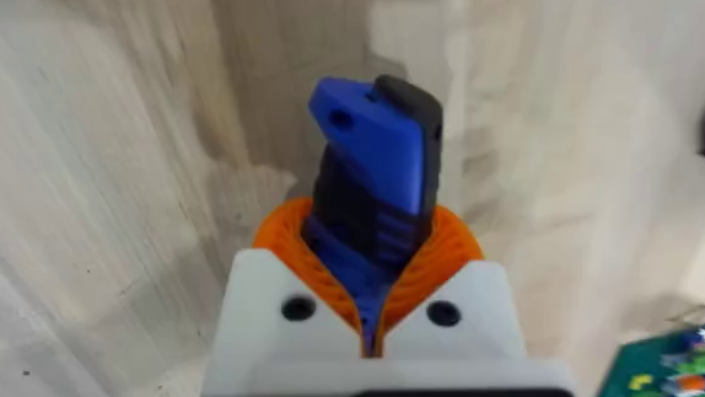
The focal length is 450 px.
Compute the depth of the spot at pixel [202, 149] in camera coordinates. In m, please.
Maybe 0.203 metres.
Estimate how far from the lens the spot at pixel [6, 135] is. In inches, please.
Somewhere near 7.1 inches.
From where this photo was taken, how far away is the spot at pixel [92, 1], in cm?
The spot at pixel [92, 1] sits about 16.1 centimetres away.
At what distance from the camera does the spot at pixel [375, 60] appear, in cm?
The depth is 19.7 centimetres.
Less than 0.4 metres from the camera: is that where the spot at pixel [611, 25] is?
Yes.
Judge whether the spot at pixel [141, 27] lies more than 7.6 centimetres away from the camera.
Yes.
